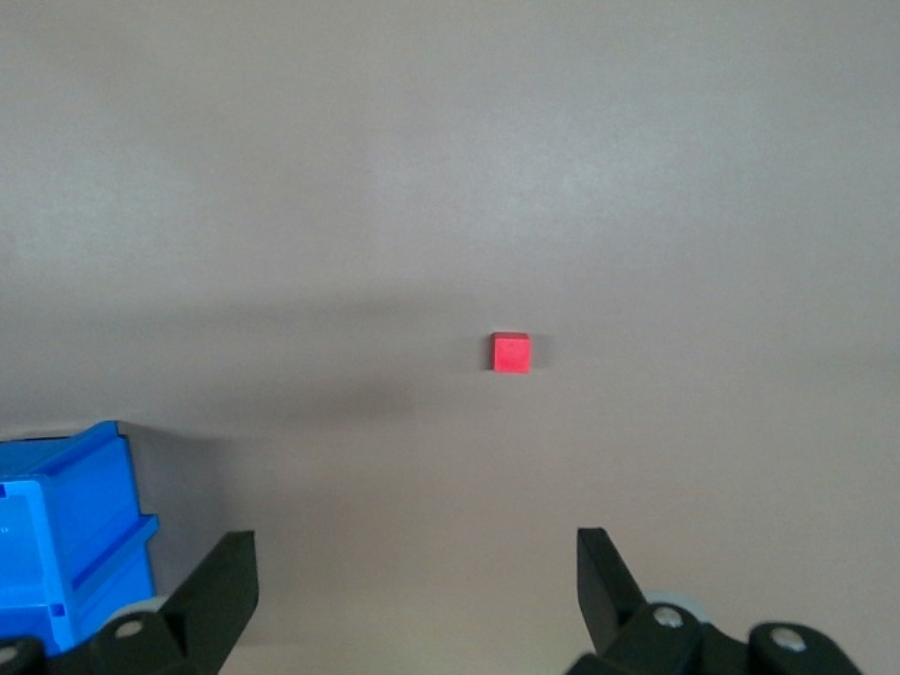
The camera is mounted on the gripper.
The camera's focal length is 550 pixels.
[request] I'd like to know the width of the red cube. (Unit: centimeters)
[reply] 3.7 cm
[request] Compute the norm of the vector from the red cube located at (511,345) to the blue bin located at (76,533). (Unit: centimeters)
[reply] 45.0 cm
